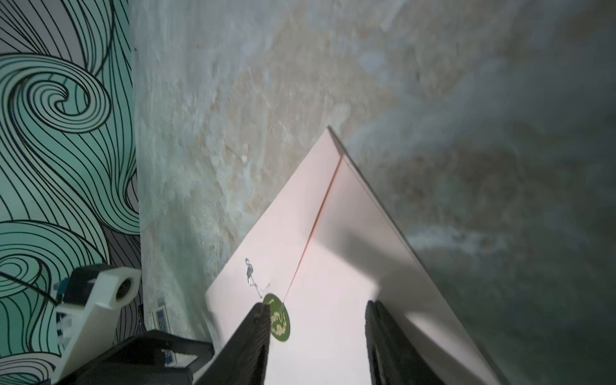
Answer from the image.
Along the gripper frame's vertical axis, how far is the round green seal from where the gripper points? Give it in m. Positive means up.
-0.055
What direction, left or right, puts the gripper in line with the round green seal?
left
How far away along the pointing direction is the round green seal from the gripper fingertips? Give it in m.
0.033
